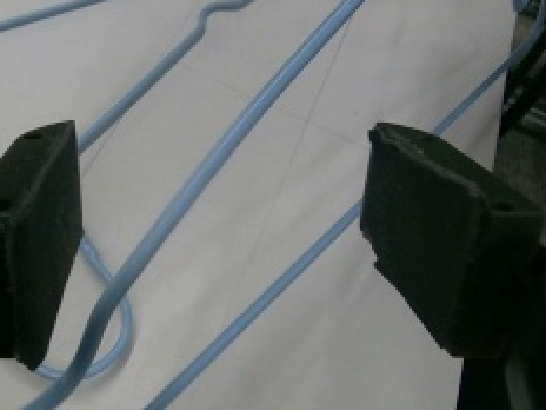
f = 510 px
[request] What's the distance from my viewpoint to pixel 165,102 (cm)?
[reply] 27.5 cm.
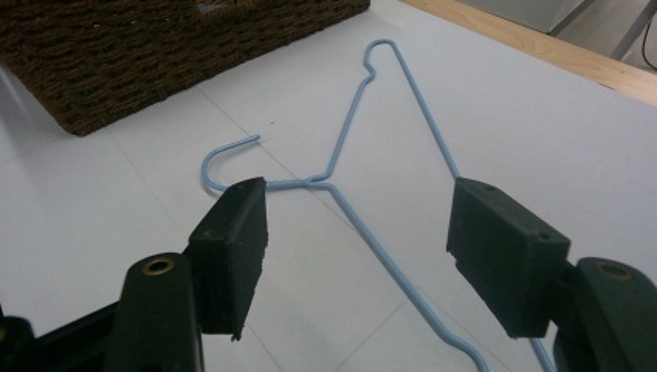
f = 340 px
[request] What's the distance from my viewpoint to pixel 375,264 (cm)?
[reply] 22.2 cm.
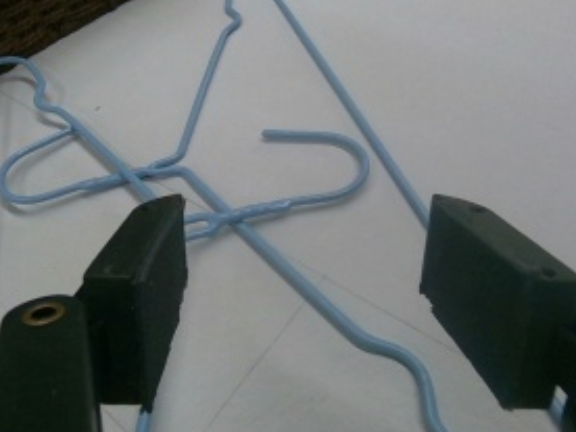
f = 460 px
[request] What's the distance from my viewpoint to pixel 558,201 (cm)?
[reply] 20.6 cm.
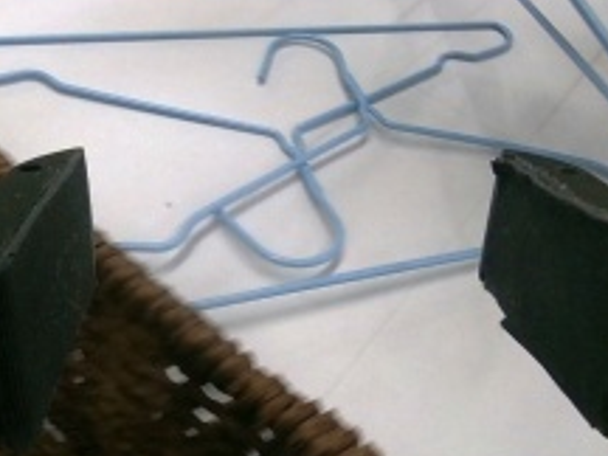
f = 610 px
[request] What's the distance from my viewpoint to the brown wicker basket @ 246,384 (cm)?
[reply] 11.6 cm.
